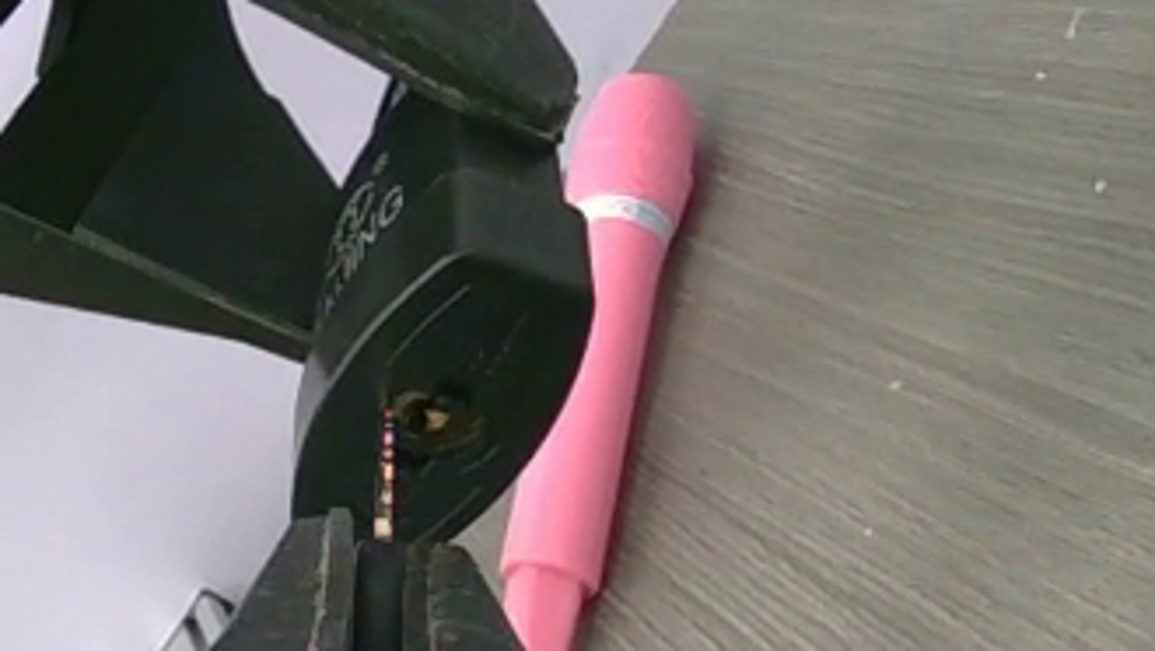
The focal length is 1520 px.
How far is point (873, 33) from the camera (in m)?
0.517
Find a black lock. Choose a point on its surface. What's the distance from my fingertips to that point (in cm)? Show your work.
Where the fingertips would meet: at (379, 576), depth ≈ 14.9 cm
Black lock: at (449, 327), depth ≈ 18.9 cm
Forward = object depth - fingertip depth = 18.9 - 14.9 = 4.0 cm
Right of the fingertips ≈ 0.8 cm
Down from the fingertips ≈ -2.6 cm
Distance = √(forward² + right² + down²) = √(4.0² + 0.8² + (-2.6)²) = 4.8 cm
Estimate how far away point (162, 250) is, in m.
0.240
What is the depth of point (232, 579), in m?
0.755
